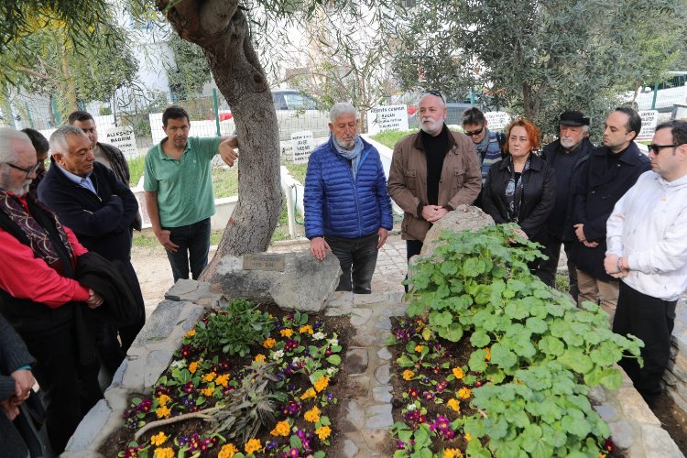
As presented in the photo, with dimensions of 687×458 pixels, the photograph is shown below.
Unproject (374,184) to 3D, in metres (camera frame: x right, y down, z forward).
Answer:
(0.26, -0.38, 3.90)

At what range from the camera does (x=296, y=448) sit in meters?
2.23

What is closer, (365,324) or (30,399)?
(30,399)

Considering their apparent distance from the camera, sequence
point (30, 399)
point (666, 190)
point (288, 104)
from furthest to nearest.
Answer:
point (288, 104) > point (666, 190) > point (30, 399)

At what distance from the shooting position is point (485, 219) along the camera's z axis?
3.48 meters

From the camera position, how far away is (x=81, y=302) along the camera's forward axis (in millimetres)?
2746

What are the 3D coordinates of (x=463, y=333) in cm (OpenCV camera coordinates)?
(79, 68, 298)

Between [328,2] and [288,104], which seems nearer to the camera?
[328,2]

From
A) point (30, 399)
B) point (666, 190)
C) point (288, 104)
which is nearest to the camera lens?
point (30, 399)

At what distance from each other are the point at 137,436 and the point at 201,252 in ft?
7.54

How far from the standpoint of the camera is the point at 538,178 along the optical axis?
374 centimetres

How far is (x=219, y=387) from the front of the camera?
2744mm

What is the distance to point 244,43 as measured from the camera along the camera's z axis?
360 cm

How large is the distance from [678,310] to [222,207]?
647 centimetres

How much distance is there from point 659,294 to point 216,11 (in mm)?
3215

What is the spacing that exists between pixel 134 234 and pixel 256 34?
4.50 meters

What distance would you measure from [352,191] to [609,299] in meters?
2.20

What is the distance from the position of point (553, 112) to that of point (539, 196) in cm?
160

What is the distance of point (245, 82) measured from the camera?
147 inches

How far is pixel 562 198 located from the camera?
13.2 feet

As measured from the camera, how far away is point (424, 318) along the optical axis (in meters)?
3.20

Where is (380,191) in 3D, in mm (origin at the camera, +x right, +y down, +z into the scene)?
(323, -323, 3967)

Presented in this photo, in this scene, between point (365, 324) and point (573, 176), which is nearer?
point (365, 324)
